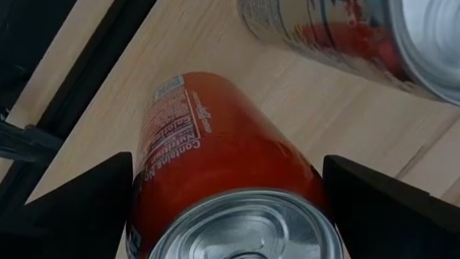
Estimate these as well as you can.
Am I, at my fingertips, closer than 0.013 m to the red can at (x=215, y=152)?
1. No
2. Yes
1
